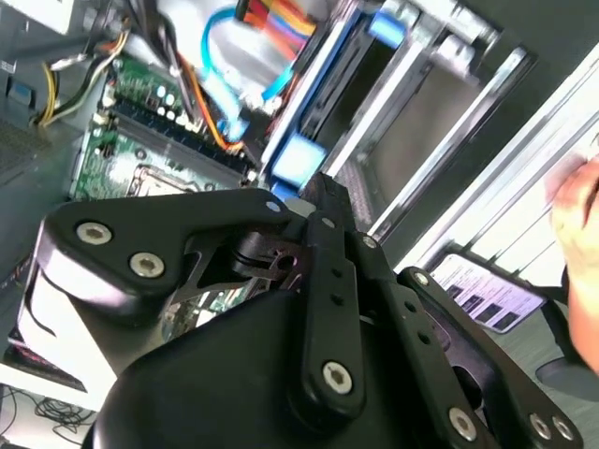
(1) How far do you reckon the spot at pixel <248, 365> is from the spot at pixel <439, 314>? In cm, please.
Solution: 6.7 cm
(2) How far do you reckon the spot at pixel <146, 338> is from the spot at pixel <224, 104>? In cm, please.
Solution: 11.2 cm
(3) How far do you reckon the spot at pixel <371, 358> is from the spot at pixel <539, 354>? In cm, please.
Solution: 205.6 cm
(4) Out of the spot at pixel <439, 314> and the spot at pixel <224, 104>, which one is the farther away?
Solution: the spot at pixel <224, 104>
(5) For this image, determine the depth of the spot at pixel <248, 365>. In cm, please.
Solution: 6.7 cm
